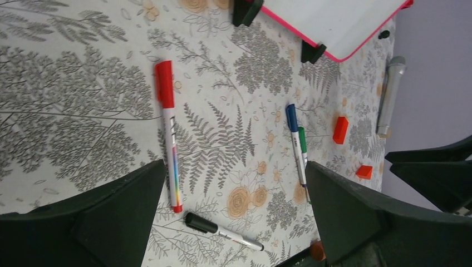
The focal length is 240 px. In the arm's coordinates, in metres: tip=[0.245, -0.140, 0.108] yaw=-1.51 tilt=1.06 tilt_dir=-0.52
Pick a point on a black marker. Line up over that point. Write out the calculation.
Black marker: at (198, 223)
Going straight down, the gripper lands at: (159, 151)
Offset right in the picture: about 0.038 m
Offset up in the picture: about -0.076 m
Picture right, in the arm's axes = (cos(yaw), sin(yaw)) = (cos(-1.51), sin(-1.51)) = (0.061, -0.998)
Picture up, in the arm's axes = (-sin(yaw), cos(yaw)) = (0.998, 0.061)
Move = offset right * picture right + offset up * picture up = 0.038 * (0.061, -0.998) + (-0.076) * (0.998, 0.061) = (-0.074, -0.043) m
New position = tip + move = (0.245, -0.140) + (-0.074, -0.043) = (0.171, -0.183) m
Distance to move = sqrt((-0.074)^2 + (-0.043)^2) = 0.086 m
Lined up to begin with (within 0.02 m)? 0.086 >= 0.02, so no
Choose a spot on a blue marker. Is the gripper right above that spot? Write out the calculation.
Blue marker: at (290, 113)
Going straight down, the gripper lands at: (159, 151)
Offset right in the picture: about 0.202 m
Offset up in the picture: about 0.042 m
Picture right, in the arm's axes = (cos(yaw), sin(yaw)) = (cos(-1.51), sin(-1.51)) = (0.061, -0.998)
Picture up, in the arm's axes = (-sin(yaw), cos(yaw)) = (0.998, 0.061)
Move = offset right * picture right + offset up * picture up = 0.202 * (0.061, -0.998) + 0.042 * (0.998, 0.061) = (0.054, -0.199) m
New position = tip + move = (0.245, -0.140) + (0.054, -0.199) = (0.299, -0.339) m
Distance to move = sqrt(0.054^2 + (-0.199)^2) = 0.206 m
Lined up (within 0.02 m)? 0.206 >= 0.02, so no
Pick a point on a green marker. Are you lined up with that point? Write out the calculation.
Green marker: at (300, 128)
Going straight down, the gripper lands at: (159, 151)
Offset right in the picture: about 0.231 m
Offset up in the picture: about 0.020 m
Picture right, in the arm's axes = (cos(yaw), sin(yaw)) = (cos(-1.51), sin(-1.51)) = (0.061, -0.998)
Picture up, in the arm's axes = (-sin(yaw), cos(yaw)) = (0.998, 0.061)
Move = offset right * picture right + offset up * picture up = 0.231 * (0.061, -0.998) + 0.020 * (0.998, 0.061) = (0.034, -0.229) m
New position = tip + move = (0.245, -0.140) + (0.034, -0.229) = (0.279, -0.369) m
Distance to move = sqrt(0.034^2 + (-0.229)^2) = 0.232 m
Lined up (within 0.02 m)? 0.232 >= 0.02, so no
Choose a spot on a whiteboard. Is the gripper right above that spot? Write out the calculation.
Whiteboard: at (337, 23)
Going straight down, the gripper lands at: (159, 151)
Offset right in the picture: about 0.240 m
Offset up in the picture: about 0.170 m
Picture right, in the arm's axes = (cos(yaw), sin(yaw)) = (cos(-1.51), sin(-1.51)) = (0.061, -0.998)
Picture up, in the arm's axes = (-sin(yaw), cos(yaw)) = (0.998, 0.061)
Move = offset right * picture right + offset up * picture up = 0.240 * (0.061, -0.998) + 0.170 * (0.998, 0.061) = (0.184, -0.229) m
New position = tip + move = (0.245, -0.140) + (0.184, -0.229) = (0.429, -0.369) m
Distance to move = sqrt(0.184^2 + (-0.229)^2) = 0.294 m
Lined up (within 0.02 m)? 0.294 >= 0.02, so no
